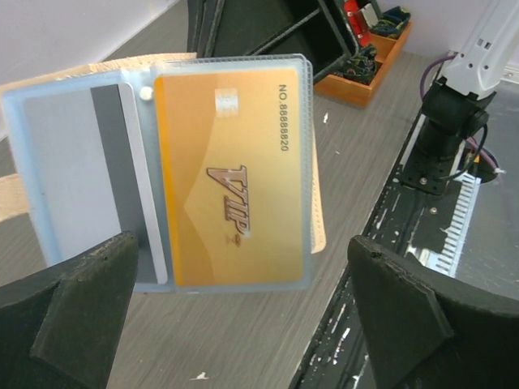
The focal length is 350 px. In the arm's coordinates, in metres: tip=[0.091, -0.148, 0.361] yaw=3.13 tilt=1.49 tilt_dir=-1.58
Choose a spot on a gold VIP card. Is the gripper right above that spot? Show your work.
Gold VIP card: at (232, 174)
Spot straight below the gripper: (241, 238)
Offset right in the image ≈ -0.001 m
Offset up in the image ≈ 0.014 m
Image right, in the arm's axes = (cos(yaw), sin(yaw)) = (cos(3.13), sin(3.13)) = (-1.000, 0.012)
Image up, in the arm's axes = (-sin(yaw), cos(yaw)) = (-0.012, -1.000)
Move = offset right × image right + offset up × image up = -0.001 × (-1.000, 0.012) + 0.014 × (-0.012, -1.000) = (0.001, -0.014) m
Goal = tip + move = (0.091, -0.148) + (0.001, -0.014) = (0.092, -0.162) m
Length of the move = √(0.001² + (-0.014)²) = 0.014 m
Lined up (within 0.02 m)? 0.014 < 0.02, so yes
